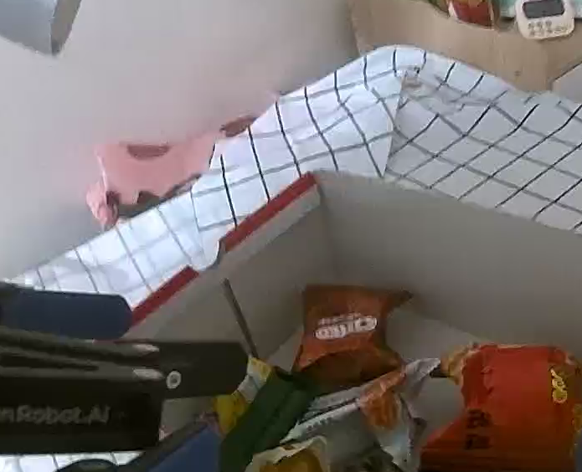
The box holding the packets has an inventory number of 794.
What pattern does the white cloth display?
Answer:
A grid of dark lines
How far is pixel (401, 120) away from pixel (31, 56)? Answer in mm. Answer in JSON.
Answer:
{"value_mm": 431}
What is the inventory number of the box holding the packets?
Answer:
The inventory number of the box is 794.
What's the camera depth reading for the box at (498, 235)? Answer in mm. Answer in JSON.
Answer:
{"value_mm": 352}
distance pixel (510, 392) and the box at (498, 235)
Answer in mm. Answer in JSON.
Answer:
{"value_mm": 100}
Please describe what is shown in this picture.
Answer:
The picture shows an open box containing several colourful snack packets, resting near a patterned cloth, with part of a dark robotic device visible at the left.
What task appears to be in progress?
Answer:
The robot appears to be handling packaged items in a container.
